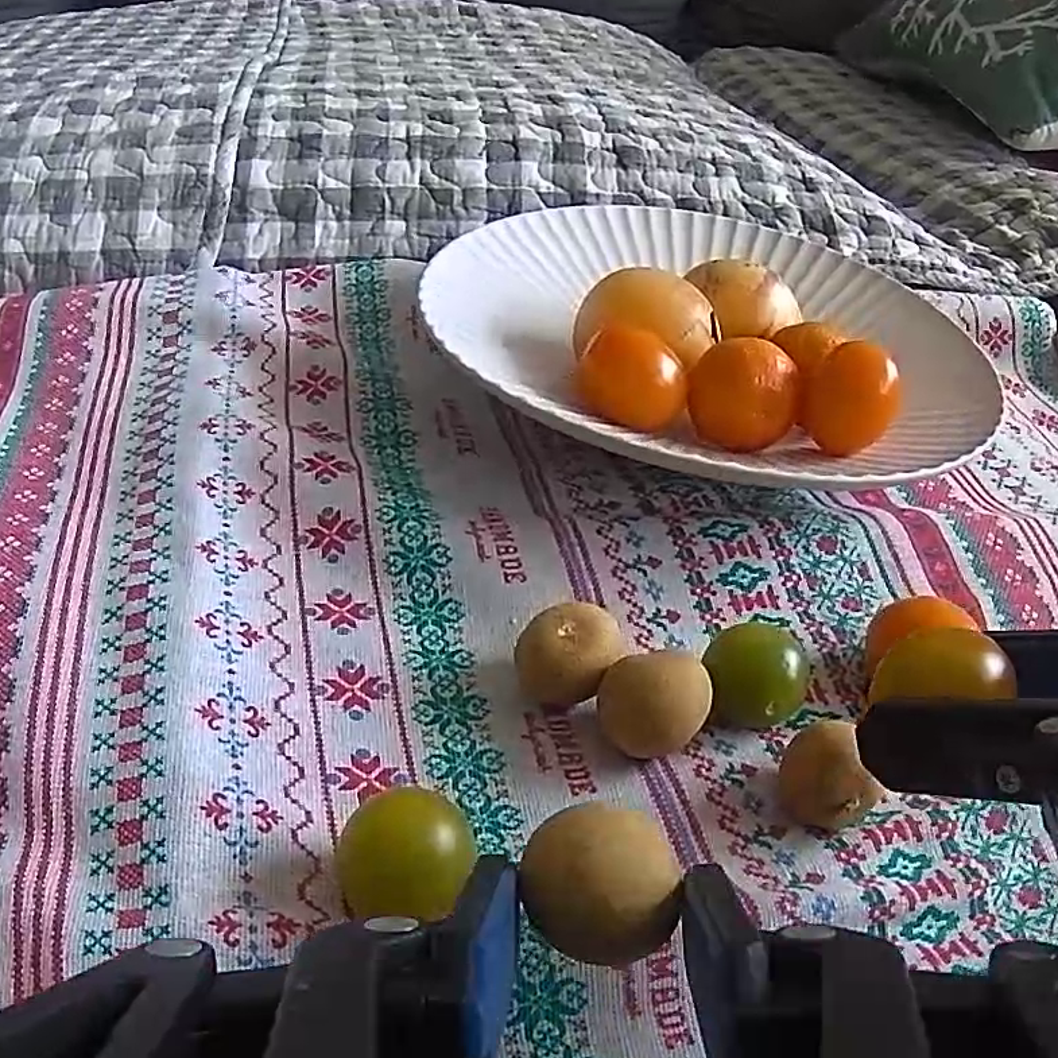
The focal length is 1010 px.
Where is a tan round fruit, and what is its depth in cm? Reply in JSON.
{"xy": [595, 876], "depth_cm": 14.5}
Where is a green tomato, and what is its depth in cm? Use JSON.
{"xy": [759, 663], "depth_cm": 24.6}
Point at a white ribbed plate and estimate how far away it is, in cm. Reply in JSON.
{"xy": [504, 287], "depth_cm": 35.7}
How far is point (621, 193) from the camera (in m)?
0.43
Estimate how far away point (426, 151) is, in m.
0.41
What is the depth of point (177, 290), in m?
0.36
